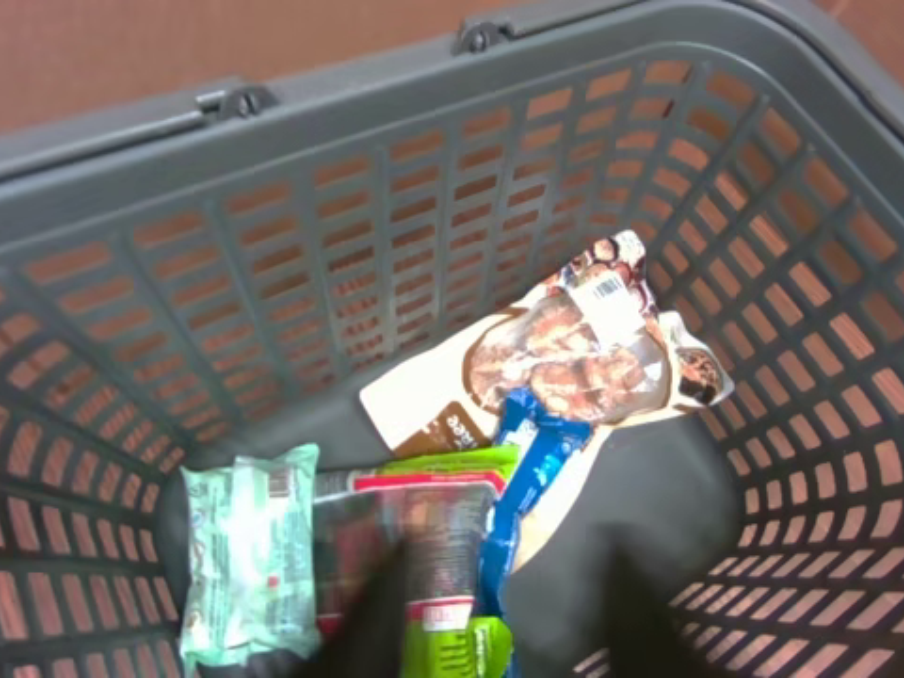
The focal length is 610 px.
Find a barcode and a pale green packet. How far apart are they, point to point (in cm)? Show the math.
Barcode: pixel (279, 479), depth ≈ 37.9 cm
Pale green packet: pixel (251, 601), depth ≈ 34.1 cm
Offset across the image ≈ 6.0 cm
Depth offset = 37.9 − 34.1 = 3.8 cm
Distance = √(offset across the image² + depth offset²) = √(6.0² + 3.8²) = 7.1 cm
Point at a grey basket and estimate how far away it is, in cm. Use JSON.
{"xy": [183, 257], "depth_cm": 25.4}
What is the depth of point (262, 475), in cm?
37.9
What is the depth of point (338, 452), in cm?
41.3
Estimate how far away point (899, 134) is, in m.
0.264
